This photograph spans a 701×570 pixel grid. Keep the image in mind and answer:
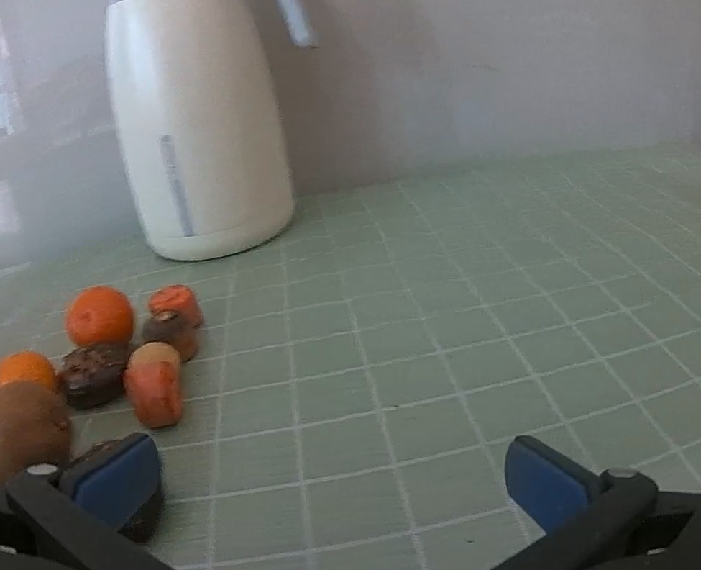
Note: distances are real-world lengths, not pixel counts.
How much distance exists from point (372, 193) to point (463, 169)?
9.8cm

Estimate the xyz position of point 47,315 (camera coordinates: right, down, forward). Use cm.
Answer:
(-23.0, 2.1, 36.2)

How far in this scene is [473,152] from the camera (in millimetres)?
514

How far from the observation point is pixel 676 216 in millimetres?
364

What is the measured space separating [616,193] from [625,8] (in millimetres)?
228

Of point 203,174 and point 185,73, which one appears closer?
point 185,73

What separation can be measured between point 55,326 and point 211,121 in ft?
0.598

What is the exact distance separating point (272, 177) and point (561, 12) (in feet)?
1.105

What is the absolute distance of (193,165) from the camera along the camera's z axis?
36.1cm

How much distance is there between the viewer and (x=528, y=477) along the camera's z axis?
0.115 meters

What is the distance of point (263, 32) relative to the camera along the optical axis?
44.1 cm

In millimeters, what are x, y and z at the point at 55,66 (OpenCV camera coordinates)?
(-279, -213, 429)

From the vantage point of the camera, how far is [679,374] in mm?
215

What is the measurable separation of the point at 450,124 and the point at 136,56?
0.297 meters

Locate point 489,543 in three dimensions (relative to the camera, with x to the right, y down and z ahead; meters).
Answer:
(0.047, 0.085, 0.161)

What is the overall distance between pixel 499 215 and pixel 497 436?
230 millimetres

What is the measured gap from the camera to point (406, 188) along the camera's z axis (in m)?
0.472

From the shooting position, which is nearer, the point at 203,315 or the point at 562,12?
the point at 203,315

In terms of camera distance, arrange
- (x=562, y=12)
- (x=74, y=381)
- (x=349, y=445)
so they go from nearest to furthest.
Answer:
(x=349, y=445) < (x=74, y=381) < (x=562, y=12)

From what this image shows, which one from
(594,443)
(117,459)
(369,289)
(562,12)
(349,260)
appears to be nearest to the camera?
(117,459)

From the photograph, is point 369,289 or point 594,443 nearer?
point 594,443

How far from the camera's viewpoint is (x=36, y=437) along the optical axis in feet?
0.622

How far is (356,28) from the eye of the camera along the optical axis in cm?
45.3
